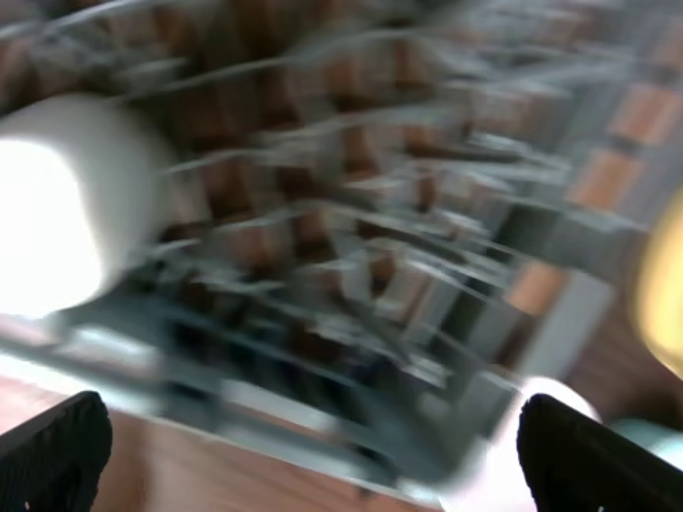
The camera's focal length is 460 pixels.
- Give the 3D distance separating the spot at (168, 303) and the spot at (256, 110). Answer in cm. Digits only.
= 11.5
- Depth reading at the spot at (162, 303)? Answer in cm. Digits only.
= 24.2
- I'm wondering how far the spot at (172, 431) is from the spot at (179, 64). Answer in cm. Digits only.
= 21.0
